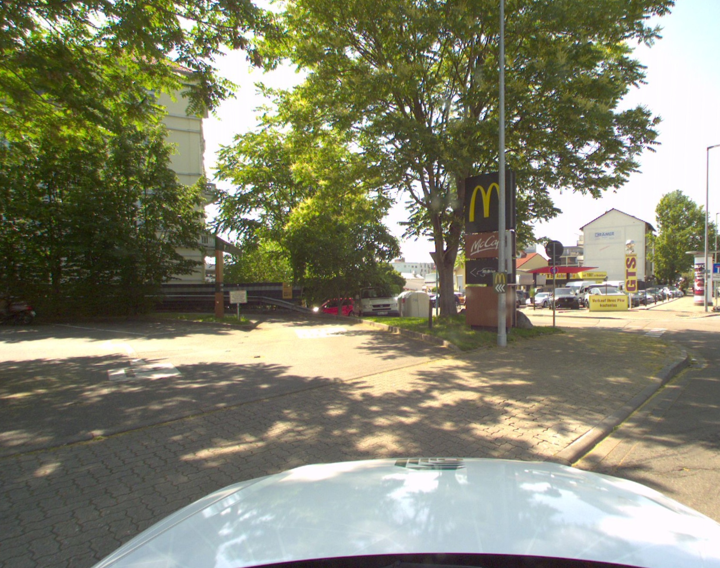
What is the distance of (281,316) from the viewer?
65.0 ft

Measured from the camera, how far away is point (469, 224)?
11.6 metres

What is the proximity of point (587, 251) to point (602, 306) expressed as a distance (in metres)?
51.7

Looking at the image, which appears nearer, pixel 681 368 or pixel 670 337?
pixel 681 368

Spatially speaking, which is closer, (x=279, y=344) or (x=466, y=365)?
(x=466, y=365)

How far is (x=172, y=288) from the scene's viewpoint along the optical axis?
2359 centimetres

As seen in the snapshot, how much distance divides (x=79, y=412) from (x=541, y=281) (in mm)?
55254

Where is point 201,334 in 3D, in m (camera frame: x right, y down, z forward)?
(-4.71, 1.55, 13.68)

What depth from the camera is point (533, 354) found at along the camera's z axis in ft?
27.1

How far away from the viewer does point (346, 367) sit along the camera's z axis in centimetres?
725

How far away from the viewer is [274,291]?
2311 cm

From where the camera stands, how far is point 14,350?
36.2ft

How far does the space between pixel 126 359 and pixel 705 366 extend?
1166 cm

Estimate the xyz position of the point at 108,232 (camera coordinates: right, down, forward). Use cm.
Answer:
(-923, -186, 1751)

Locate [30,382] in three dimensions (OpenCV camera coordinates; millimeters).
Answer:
(-4700, 1440, 6864)

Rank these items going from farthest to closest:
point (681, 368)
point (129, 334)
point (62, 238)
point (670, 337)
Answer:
point (62, 238) > point (129, 334) > point (670, 337) > point (681, 368)

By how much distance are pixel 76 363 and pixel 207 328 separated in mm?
6323

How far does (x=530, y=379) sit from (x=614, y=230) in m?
74.7

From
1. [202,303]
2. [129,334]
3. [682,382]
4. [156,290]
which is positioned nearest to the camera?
[682,382]

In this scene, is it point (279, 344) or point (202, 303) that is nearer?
point (279, 344)

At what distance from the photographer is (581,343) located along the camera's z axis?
9798 mm

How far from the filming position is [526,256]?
66944 millimetres

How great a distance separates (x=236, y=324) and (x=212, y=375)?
9.00 m
